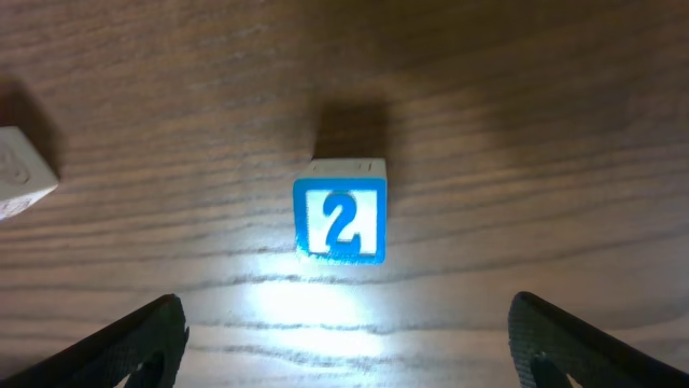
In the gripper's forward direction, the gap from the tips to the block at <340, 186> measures 3.0 centimetres.
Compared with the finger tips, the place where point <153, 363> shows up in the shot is lower.
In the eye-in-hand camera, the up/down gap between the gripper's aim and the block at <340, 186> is 2.7 centimetres up.
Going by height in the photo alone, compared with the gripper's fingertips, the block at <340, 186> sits higher.
